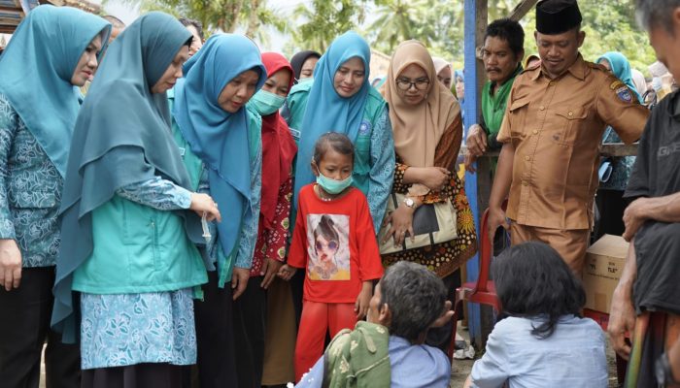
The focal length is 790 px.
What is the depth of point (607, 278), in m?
3.97
